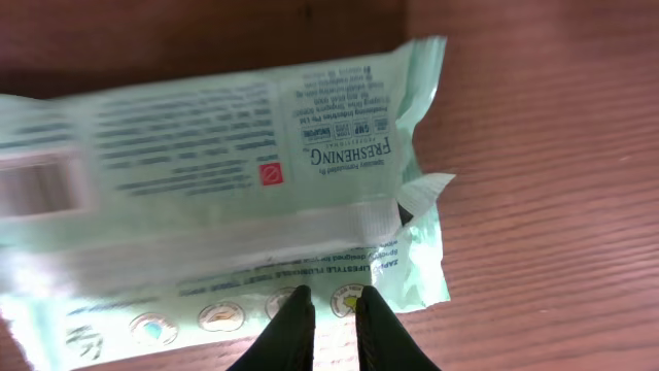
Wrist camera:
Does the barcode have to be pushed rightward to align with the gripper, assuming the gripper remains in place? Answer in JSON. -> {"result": true}
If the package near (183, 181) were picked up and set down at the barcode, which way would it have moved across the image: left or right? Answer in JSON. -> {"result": "left"}
